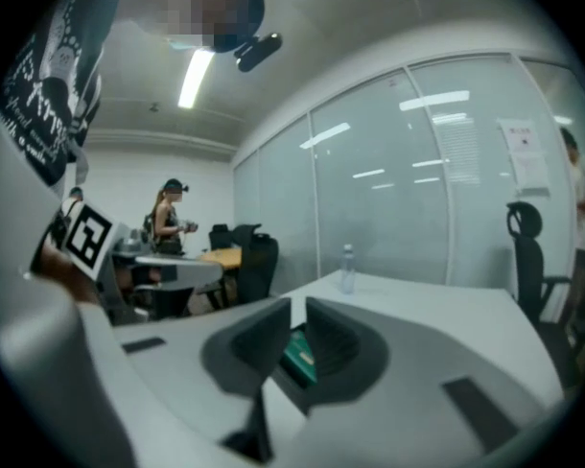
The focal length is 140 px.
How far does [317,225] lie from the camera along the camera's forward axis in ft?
4.618

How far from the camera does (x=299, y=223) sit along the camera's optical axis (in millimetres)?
1595

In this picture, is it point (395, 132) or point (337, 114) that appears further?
point (337, 114)

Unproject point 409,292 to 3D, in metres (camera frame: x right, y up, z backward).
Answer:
(0.540, -0.276, -0.532)

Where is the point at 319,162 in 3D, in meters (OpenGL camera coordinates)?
(0.270, 0.708, -1.324)

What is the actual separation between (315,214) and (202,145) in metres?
2.705

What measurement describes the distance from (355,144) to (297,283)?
1574 mm

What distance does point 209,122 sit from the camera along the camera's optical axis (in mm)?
2385

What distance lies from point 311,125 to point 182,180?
2.725m

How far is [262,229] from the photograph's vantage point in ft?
7.187

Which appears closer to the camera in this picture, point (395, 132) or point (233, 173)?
point (395, 132)

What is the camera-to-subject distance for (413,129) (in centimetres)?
69.2

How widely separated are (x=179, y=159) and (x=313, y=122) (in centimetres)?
283.3

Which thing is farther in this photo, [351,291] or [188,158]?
[188,158]

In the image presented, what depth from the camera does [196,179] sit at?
8.633ft

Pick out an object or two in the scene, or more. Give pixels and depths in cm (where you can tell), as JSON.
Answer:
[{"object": "green pack", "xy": [298, 358], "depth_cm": 22.0}, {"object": "person", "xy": [167, 222]}]

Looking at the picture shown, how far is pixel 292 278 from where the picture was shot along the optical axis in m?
1.759

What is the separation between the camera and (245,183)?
8.394 ft
